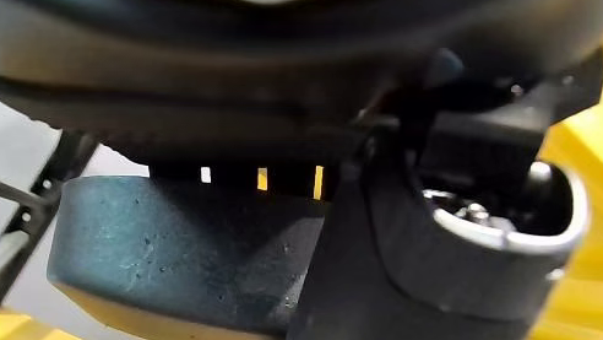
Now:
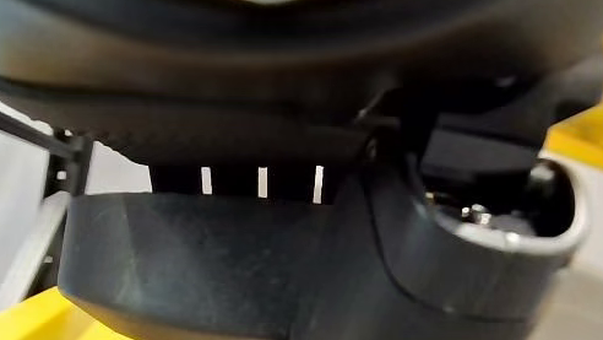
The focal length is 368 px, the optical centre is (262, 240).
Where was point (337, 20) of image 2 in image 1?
on the gripper
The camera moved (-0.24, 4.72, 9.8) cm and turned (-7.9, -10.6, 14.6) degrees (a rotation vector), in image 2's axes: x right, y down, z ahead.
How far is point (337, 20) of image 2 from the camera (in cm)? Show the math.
In image 1: it moves with the camera, so can't triangulate
Depth by eye ≈ 4.8 cm
